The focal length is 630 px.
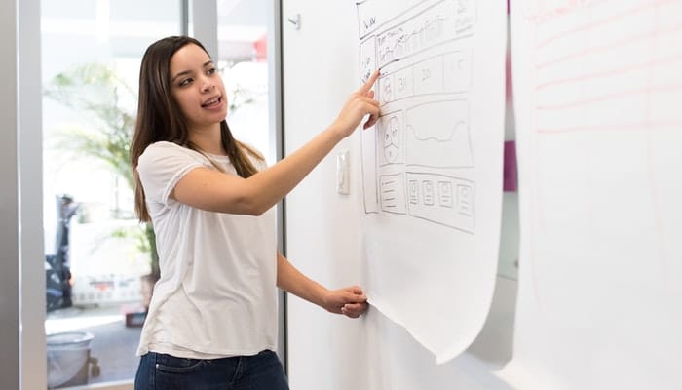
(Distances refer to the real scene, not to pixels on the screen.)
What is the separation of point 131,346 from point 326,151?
2.06 m

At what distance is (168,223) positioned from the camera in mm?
1312

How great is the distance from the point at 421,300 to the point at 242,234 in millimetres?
463

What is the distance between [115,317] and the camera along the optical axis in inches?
112

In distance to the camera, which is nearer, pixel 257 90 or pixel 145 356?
pixel 145 356

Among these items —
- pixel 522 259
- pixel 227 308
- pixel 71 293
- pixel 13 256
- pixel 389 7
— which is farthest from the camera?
pixel 71 293

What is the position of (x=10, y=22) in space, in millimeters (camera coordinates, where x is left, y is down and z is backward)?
(1086, -565, -2057)

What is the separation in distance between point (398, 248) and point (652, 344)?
577 mm

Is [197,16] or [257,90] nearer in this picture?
[197,16]

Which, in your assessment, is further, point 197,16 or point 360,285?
point 197,16

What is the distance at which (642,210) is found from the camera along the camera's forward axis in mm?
563

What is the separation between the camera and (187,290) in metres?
1.29

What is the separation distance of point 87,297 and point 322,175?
5.46 feet

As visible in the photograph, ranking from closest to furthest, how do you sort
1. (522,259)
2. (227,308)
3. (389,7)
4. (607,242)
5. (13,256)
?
(607,242) < (522,259) < (389,7) < (227,308) < (13,256)

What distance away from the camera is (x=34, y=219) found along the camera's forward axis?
7.06 feet

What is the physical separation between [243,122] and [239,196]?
2002mm

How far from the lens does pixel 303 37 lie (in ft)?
5.54

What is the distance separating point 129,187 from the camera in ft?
8.75

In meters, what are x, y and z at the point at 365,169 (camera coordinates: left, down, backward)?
(-0.05, -0.05, -1.26)

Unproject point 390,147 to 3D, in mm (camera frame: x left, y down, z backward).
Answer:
(-88, -85, -1124)

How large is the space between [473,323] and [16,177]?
1787mm

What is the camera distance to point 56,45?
97.5 inches

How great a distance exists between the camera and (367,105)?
1.15 m
